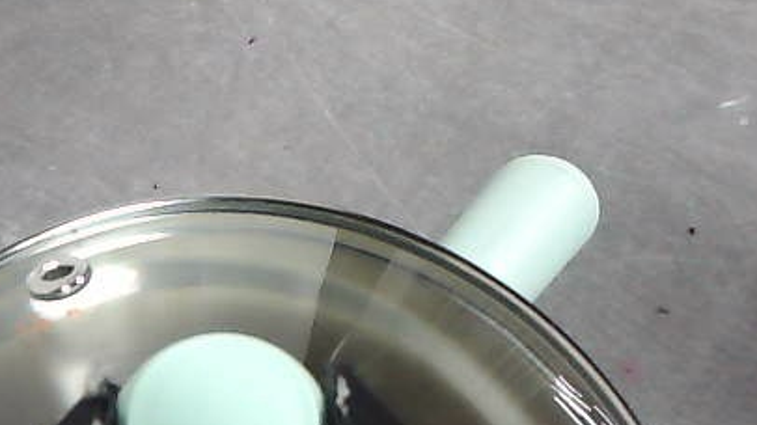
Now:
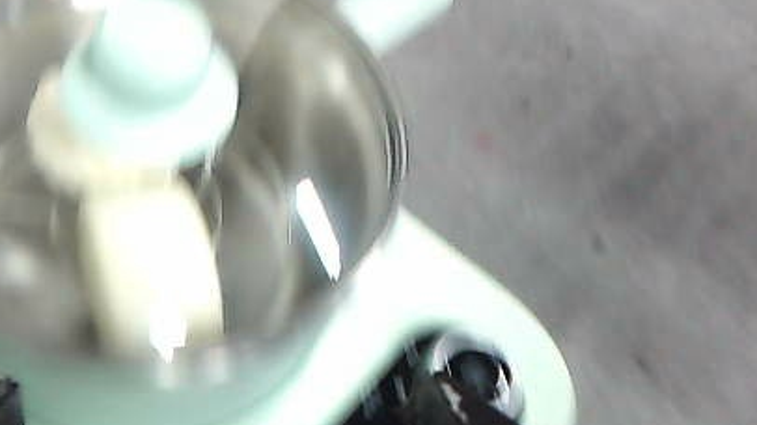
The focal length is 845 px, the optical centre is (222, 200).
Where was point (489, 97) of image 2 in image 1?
[612, 303]
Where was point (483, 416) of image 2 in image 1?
on the gripper
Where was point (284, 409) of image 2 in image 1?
out of view
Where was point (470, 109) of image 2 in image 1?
[594, 322]
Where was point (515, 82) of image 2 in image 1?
[638, 278]
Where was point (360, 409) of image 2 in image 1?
out of view
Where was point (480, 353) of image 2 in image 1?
out of view
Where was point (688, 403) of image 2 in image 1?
out of view
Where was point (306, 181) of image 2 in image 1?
out of view
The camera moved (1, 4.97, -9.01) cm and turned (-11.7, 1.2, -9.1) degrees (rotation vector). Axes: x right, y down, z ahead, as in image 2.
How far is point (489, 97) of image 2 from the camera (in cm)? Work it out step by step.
In image 1: (612, 303)
Lens distortion: small
Corrected for the turn = (612, 303) rotated by (11.7, -1.2, 9.1) degrees = (579, 188)
Parallax in y = 188 − 97 = 91 px
Pixels from centre = 188 − 200 = -12 px
Depth = (focal length × move down − pixels from centre × move ahead) / parallax = (845 × 4.97 − (-12) × (-9.01)) / 91 = (4199.65 − 108.12) / 91 = 4091.53 / 91 = 45.0 cm
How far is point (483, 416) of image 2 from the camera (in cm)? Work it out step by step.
In image 1: it moves with the camera, so can't triangulate
Estimated depth ≈ 10.3 cm
